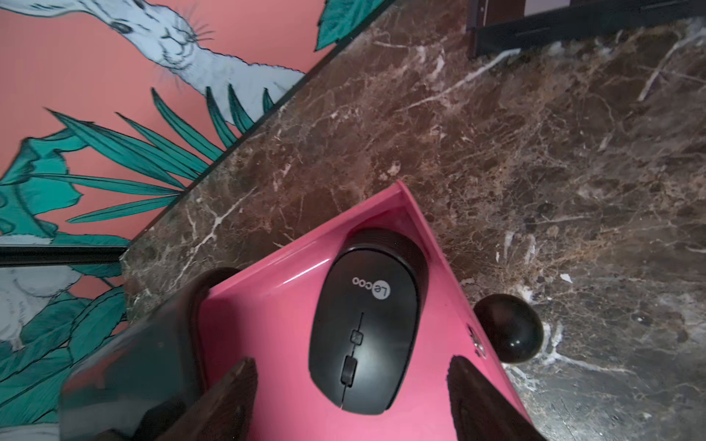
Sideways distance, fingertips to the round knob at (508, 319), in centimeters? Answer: right: 7.4 cm
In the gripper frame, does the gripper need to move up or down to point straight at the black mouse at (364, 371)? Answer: down
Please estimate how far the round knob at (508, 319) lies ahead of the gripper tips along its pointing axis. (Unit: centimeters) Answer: 2.4 cm
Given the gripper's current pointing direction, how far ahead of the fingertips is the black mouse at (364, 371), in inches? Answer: 0.6 in
